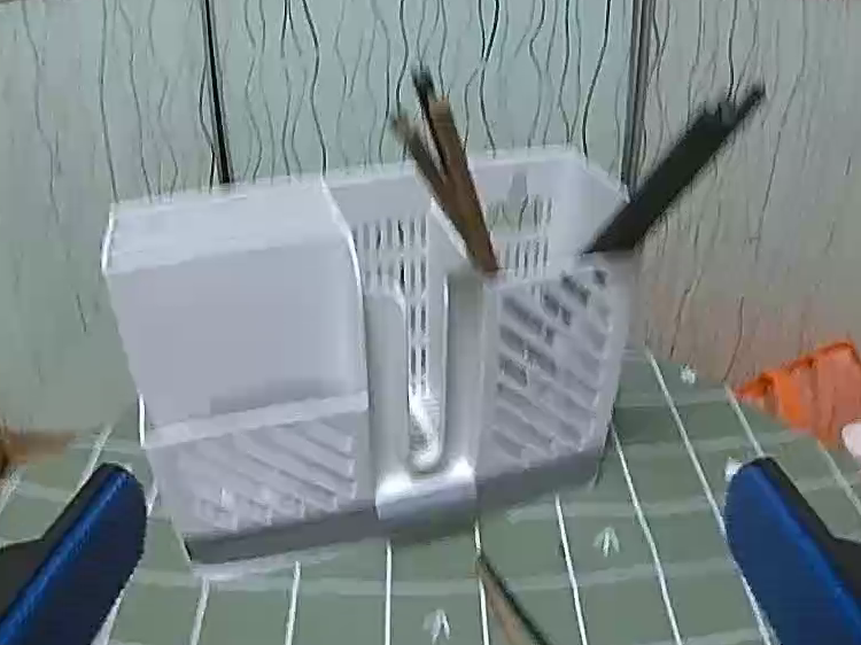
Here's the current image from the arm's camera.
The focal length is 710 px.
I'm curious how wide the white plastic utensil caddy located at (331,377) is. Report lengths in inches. 9.1 in
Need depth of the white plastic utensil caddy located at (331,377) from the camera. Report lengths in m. 0.306 m
